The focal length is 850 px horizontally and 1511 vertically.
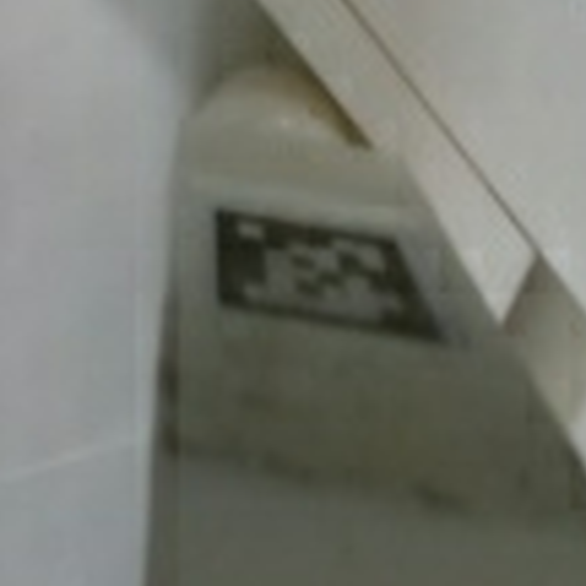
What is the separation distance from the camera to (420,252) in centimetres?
9.2

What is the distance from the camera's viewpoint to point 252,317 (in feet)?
0.235

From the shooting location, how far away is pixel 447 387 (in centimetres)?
6.9

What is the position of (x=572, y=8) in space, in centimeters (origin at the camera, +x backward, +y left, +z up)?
(-11.3, -3.6, 2.1)

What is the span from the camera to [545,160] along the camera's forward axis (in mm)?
116

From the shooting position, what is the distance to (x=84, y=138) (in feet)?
0.442

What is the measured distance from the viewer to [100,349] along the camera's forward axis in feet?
0.462

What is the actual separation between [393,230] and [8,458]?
0.255 feet

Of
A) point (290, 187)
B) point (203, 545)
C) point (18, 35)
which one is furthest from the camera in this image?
point (18, 35)

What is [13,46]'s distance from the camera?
13.1 centimetres

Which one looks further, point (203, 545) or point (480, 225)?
point (480, 225)

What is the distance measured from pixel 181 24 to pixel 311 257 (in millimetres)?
56

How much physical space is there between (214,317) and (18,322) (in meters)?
0.078

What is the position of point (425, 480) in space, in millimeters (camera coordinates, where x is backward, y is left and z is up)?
(-58, -9, -7)

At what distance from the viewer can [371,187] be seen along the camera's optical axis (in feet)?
0.350

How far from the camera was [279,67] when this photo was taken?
13.4 cm

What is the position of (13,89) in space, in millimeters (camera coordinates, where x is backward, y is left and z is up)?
(-132, 44, 18)

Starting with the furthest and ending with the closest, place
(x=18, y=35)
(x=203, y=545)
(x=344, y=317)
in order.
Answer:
(x=18, y=35), (x=344, y=317), (x=203, y=545)

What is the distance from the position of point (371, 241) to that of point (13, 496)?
7.9cm

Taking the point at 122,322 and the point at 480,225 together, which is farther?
the point at 122,322

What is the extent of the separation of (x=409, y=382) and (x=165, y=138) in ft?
0.249

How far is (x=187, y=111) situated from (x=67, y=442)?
3.8cm
